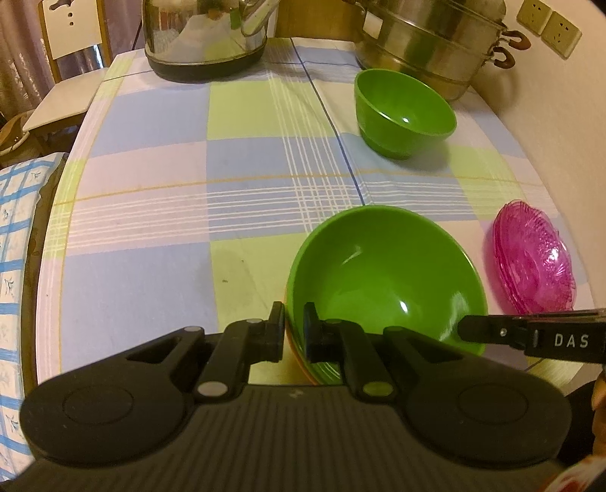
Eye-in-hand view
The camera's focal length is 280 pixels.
Guess how far the small green bowl at (405, 114) is from the lens. Around 384 mm
Along the viewing direction, how far away is pixel (229, 463)? Around 38 mm
How far from the table at (152, 212) is the small green bowl at (405, 114)? Around 381 mm
Checking: how far is pixel (257, 254) from my camera right now? Around 278 mm
Straight-line distance, pixel (229, 463) to the big green bowl at (386, 273)? Around 203 mm
Any idea how far pixel (136, 296) is from pixel (257, 254)? Around 128 mm
What depth would a depth sensor at the camera report for the table at (152, 212)? Around 281 mm
